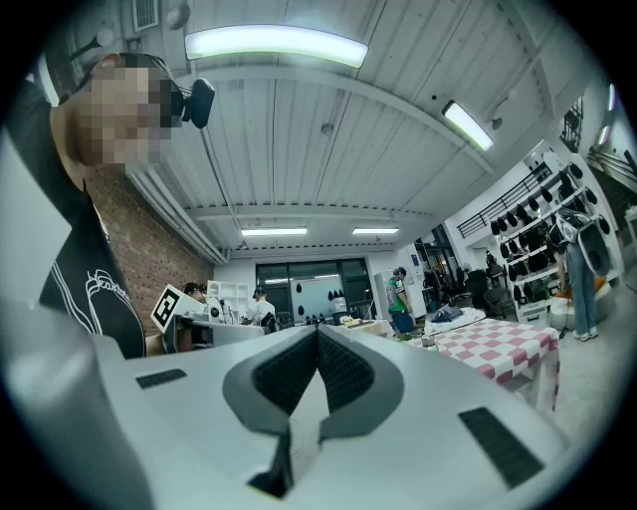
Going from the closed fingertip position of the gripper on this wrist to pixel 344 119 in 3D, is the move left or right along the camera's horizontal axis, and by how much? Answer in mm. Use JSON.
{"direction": "right", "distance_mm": 302}

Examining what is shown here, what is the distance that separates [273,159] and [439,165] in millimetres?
2636

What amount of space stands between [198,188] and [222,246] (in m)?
1.99

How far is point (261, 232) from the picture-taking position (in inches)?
98.23

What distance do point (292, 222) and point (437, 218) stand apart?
3735mm

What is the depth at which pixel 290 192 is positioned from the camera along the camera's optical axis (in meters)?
2.26

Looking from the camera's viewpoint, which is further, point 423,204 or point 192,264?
point 423,204

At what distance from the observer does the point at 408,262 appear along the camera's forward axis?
487.0cm

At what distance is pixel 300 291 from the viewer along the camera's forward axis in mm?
4177

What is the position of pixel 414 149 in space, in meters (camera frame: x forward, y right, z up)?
(1.663, 1.371, 1.445)

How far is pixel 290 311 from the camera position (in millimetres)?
3882

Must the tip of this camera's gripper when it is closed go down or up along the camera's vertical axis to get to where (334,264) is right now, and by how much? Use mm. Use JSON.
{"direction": "down", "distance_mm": 341}

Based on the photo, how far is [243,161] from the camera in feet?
5.28

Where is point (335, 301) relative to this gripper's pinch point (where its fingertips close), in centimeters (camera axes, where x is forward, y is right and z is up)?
(380.6, 50.1, -127.2)

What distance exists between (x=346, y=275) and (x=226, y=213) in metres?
3.67

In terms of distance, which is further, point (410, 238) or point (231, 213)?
point (410, 238)

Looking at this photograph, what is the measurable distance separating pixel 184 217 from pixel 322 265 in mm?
3695

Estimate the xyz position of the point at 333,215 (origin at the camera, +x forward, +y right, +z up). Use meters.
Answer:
(2.645, 0.294, 0.656)

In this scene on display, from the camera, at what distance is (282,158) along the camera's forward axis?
1686 millimetres

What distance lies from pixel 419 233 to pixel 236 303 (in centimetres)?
524.7

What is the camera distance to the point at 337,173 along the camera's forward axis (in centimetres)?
204.2

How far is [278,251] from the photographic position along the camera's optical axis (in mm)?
4059

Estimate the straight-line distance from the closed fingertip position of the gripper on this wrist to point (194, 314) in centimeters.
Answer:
19.2

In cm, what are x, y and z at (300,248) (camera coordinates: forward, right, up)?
(423.4, -49.6, 10.2)

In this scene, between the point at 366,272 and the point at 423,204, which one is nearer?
the point at 423,204

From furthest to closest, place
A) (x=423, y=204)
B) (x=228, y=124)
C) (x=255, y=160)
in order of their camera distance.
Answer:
(x=423, y=204) > (x=255, y=160) > (x=228, y=124)

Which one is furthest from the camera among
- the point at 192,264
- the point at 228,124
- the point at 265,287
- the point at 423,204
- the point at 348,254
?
the point at 348,254
